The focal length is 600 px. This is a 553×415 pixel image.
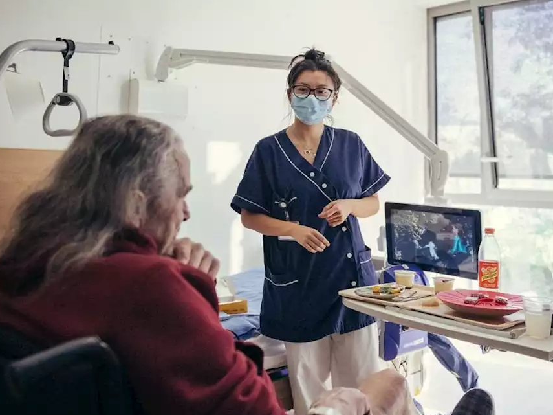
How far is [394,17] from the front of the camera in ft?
12.5

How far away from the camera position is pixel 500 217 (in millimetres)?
3881

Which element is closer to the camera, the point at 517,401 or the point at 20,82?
the point at 20,82

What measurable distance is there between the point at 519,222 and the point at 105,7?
2.77 meters

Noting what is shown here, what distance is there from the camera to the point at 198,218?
9.15 feet

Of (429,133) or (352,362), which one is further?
(429,133)

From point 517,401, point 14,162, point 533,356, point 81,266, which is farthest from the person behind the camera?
point 517,401

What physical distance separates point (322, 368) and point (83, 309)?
1136 mm

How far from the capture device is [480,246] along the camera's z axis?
1.76 m

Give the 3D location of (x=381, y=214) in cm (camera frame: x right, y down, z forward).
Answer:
(65, 4, 365)

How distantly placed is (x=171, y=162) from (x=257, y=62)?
4.56 feet

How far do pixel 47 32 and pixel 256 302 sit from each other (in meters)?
1.32

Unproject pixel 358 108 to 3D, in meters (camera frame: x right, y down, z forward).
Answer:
(0.48, -0.58, 3.50)

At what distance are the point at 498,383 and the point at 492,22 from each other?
2.18 meters

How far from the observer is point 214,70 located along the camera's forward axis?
2.83 meters

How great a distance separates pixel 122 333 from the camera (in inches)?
32.0

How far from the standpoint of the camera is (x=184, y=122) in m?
2.73

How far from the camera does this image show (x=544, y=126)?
357 centimetres

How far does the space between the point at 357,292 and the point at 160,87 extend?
1345 mm

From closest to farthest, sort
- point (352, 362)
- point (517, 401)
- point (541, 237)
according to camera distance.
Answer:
point (352, 362) < point (517, 401) < point (541, 237)

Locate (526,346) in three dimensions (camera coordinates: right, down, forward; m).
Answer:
(0.55, 0.30, 1.29)

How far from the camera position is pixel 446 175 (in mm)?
2140

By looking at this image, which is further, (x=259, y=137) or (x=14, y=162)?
(x=259, y=137)
